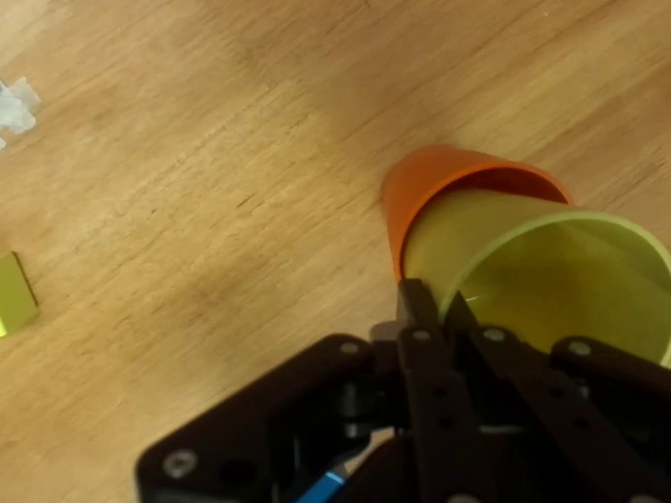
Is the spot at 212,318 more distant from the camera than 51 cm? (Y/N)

N.

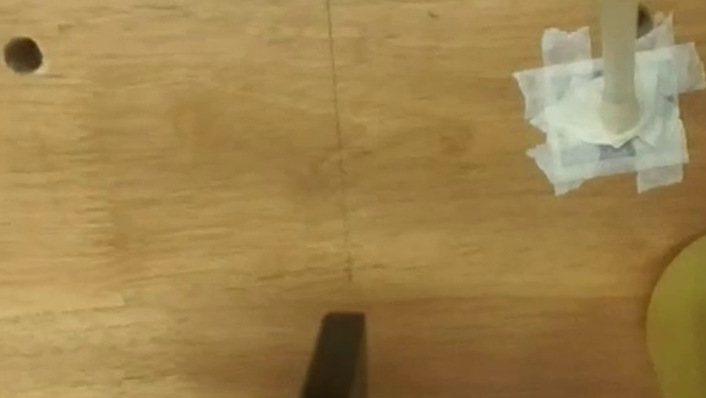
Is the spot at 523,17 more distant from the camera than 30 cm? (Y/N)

N.

